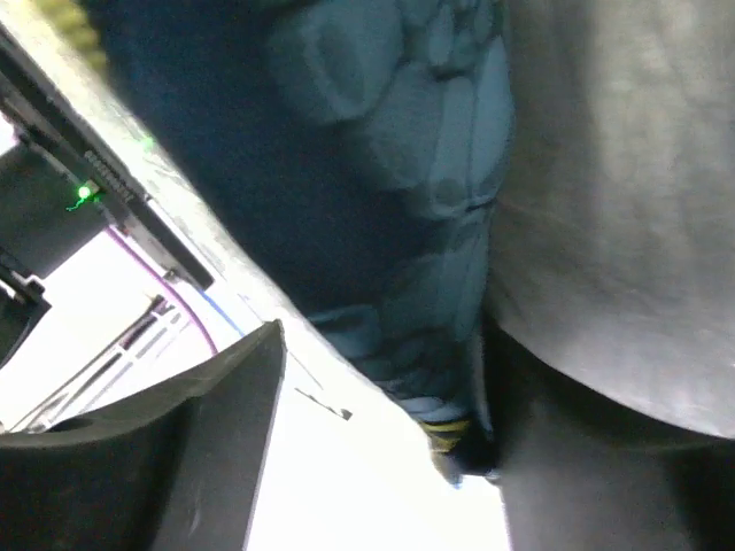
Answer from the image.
distance the spot at (25,333) and the spot at (379,178)
In inches, please. Leave out the unit.
=> 10.7
Which of the two, the spot at (25,333) or the spot at (618,56), is further from the camera?
=> spot at (25,333)
What's the as-the-crow-flies distance from the spot at (132,451) to the spot at (618,56)? In inches, please. Leave out the unit.
=> 3.3
Find the distance between the spot at (249,405) and the camera. In inches, please. Leave out the unit.
=> 4.7
Which object has the greater depth, the spot at (132,451) or the spot at (689,340)?
=> spot at (689,340)
Can you tell how far the spot at (111,417) is from the camera? In inches, please. Leave out the unit.
=> 3.2
From where this photo was taken, how far away is the spot at (379,178)? In inches, please. Leave out the unit.
=> 3.2
